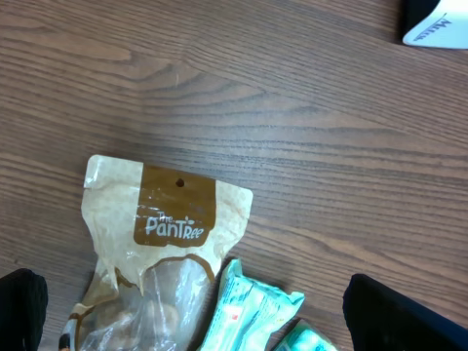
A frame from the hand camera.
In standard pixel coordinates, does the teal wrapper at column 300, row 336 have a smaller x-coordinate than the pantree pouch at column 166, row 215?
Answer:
No
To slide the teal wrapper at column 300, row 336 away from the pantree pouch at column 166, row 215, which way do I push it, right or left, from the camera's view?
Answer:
Right
